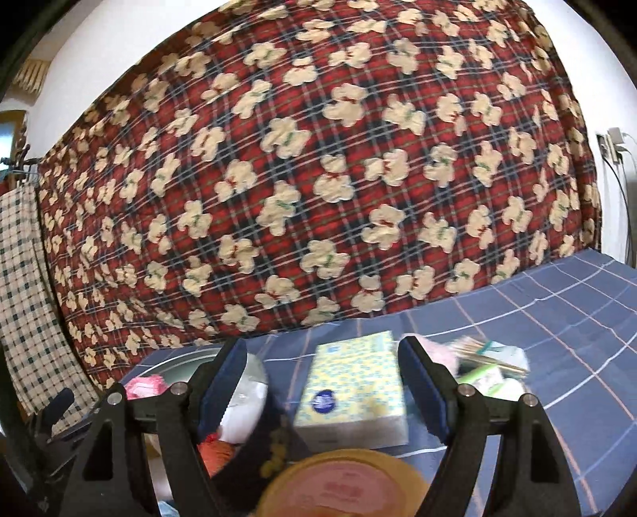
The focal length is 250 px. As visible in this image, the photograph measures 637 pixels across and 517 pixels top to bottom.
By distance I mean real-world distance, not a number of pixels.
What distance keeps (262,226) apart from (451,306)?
1.120ft

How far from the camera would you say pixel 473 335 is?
0.933 feet

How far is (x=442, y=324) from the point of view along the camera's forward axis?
1.103ft

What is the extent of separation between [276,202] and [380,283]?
22.1cm

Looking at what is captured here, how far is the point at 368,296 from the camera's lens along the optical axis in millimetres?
427

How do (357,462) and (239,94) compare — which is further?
(239,94)

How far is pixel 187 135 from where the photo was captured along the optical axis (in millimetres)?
352

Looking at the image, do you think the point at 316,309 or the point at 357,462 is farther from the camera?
the point at 316,309

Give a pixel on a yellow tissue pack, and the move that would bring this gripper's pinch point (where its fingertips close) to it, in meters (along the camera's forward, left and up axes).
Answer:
(354, 394), offset (0.062, -0.028, -0.067)

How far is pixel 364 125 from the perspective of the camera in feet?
1.06

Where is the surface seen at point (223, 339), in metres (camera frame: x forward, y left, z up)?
(0.483, 0.209, -0.140)

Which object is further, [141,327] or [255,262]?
[141,327]

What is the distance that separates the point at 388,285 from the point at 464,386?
35.5cm

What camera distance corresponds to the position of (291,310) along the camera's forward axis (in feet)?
1.43

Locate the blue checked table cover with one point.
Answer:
(557, 318)

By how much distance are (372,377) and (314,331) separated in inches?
8.88

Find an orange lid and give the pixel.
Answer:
(342,485)

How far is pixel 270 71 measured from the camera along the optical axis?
316 mm

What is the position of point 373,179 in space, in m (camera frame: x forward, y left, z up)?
(0.354, -0.081, 0.147)

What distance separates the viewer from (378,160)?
13.55 inches
